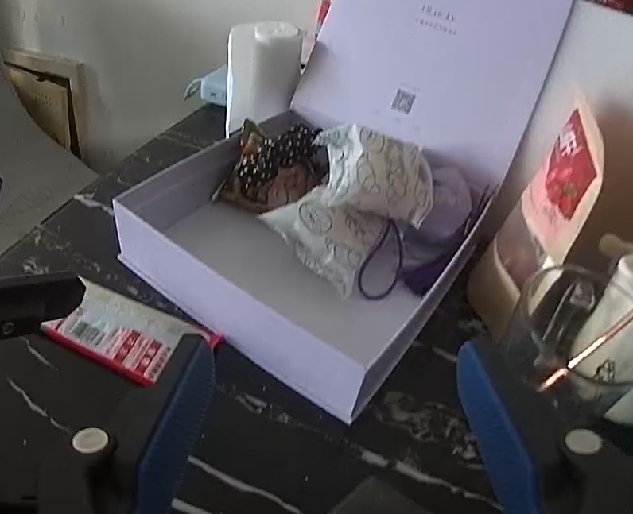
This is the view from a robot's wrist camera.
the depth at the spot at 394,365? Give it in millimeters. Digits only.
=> 331
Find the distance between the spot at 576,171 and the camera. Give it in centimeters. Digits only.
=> 27.4
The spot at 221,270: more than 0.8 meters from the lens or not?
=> Nope.
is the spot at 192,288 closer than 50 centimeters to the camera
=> Yep.
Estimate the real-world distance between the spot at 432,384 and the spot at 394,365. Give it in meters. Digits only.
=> 0.031
